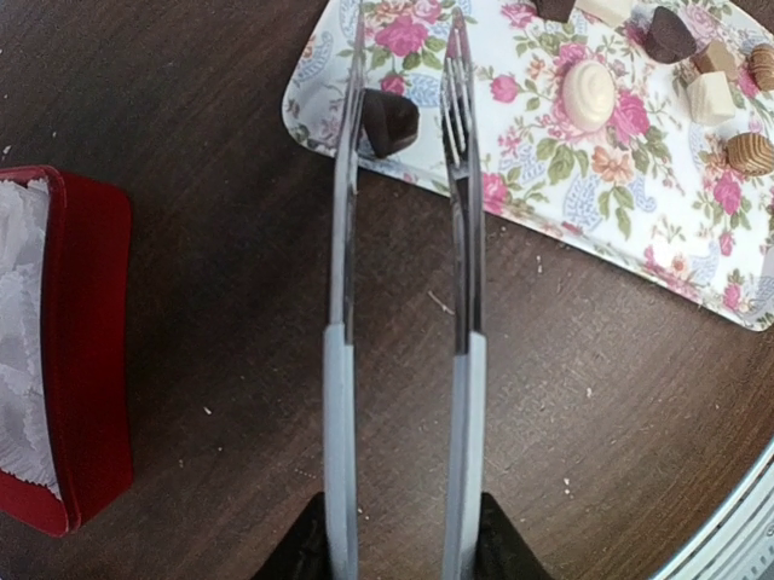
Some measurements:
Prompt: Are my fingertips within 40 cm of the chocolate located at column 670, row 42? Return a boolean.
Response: True

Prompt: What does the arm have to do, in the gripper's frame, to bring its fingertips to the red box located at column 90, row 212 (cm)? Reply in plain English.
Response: Should be 14.3 cm to the left, 6.4 cm up and 8.7 cm forward.

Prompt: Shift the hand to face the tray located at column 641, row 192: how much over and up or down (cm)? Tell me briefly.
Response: I'd say 12.3 cm to the right and 6.4 cm up.

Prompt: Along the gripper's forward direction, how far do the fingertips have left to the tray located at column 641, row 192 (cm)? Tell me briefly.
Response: 12.4 cm along the approach axis.

